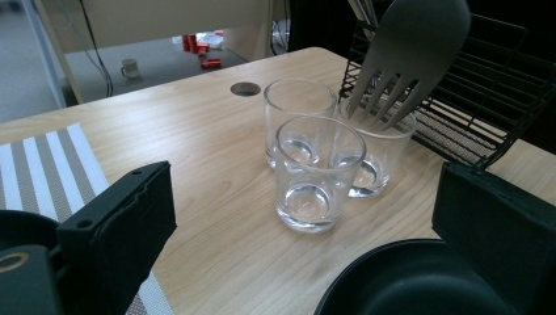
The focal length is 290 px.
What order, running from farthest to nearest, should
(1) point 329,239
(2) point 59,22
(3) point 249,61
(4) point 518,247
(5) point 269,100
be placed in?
(3) point 249,61 > (2) point 59,22 > (5) point 269,100 > (1) point 329,239 > (4) point 518,247

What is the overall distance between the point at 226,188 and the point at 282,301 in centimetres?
12.6

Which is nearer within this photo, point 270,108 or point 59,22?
point 270,108

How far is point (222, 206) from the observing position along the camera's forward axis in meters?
0.28

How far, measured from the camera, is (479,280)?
0.21 meters

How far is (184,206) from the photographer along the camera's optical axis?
0.905ft

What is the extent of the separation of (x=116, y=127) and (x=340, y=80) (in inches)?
14.33

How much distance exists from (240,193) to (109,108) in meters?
0.25

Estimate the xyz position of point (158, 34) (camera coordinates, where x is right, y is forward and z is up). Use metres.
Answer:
(-0.630, 1.493, 0.646)

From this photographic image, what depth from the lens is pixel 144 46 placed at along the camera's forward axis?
2.24m

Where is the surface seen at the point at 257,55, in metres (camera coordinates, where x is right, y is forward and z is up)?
(-0.144, 2.081, 0.742)

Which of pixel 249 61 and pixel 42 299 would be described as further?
pixel 249 61

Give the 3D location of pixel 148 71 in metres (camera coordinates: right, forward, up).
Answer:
(-0.873, 1.925, 0.582)

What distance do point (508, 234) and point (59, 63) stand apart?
1.68 metres

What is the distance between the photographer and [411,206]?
0.970 feet

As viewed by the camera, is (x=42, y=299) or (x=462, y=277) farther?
(x=462, y=277)

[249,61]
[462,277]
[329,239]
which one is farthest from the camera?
[249,61]

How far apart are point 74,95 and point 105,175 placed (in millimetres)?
1467

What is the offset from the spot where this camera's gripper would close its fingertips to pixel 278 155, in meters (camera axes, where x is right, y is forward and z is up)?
(-0.009, 0.108, 0.009)

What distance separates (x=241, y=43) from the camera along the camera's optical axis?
217.7 cm

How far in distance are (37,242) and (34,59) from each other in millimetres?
2422

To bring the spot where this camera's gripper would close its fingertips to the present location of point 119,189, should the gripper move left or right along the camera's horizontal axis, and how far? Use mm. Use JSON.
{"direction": "left", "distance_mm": 49}

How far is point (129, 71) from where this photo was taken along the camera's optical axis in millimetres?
1832

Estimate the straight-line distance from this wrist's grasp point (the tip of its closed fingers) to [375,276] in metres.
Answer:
0.14

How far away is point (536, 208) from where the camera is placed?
63 mm

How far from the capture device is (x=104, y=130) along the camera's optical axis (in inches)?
14.05

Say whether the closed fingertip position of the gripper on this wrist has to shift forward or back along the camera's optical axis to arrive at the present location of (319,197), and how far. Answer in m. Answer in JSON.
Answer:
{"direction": "forward", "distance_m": 0.115}
